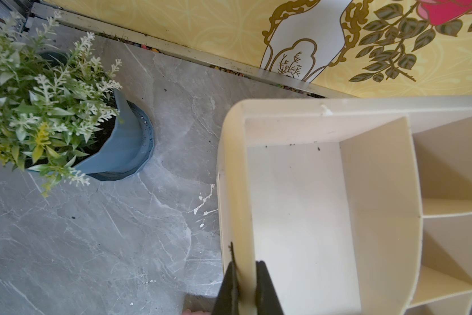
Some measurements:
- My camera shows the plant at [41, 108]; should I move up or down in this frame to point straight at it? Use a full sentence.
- For pointing at the plant at [41, 108], the required shift in the wrist image is up.
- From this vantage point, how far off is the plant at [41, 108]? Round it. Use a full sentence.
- Along the camera's viewing axis, the plant at [41, 108] is 16 cm out.
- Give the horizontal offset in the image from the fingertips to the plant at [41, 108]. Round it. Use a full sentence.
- The left/right gap between the gripper fingers and the plant at [41, 108] measures 17 cm left.
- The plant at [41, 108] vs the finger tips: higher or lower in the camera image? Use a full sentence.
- In the camera image, the plant at [41, 108] appears higher than the finger tips.
